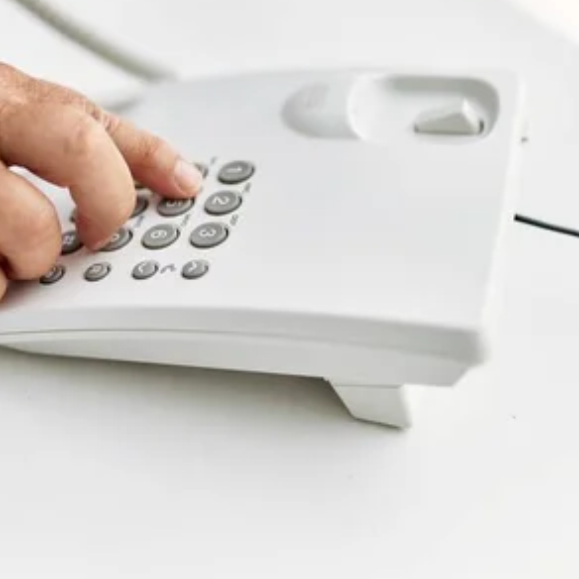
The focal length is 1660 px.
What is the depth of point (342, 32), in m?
0.607
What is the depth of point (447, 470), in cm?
43.5
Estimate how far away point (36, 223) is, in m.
0.448
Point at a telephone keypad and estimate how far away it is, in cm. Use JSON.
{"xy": [171, 229], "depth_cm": 45.9}
